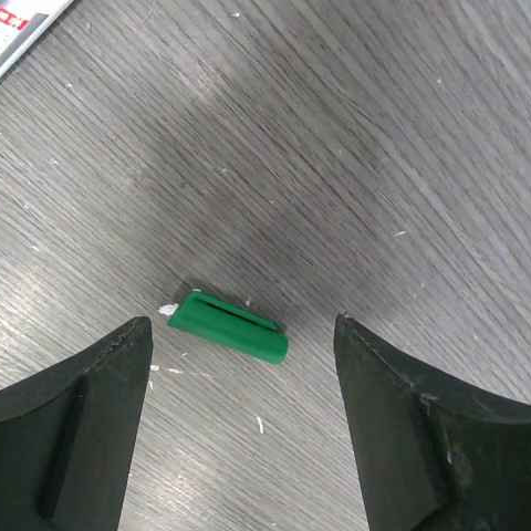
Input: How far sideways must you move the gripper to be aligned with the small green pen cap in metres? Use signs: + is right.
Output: -0.012
